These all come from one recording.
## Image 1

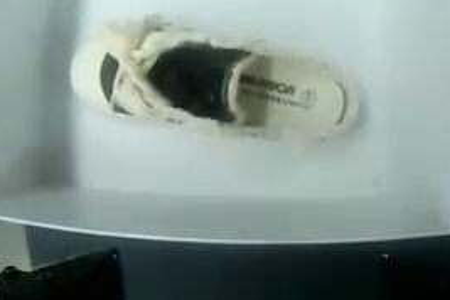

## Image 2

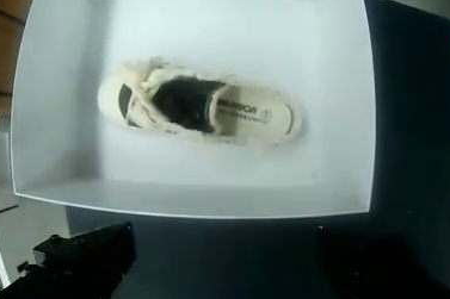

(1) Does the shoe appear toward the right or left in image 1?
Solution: Left
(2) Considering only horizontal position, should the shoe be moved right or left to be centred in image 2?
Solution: Right
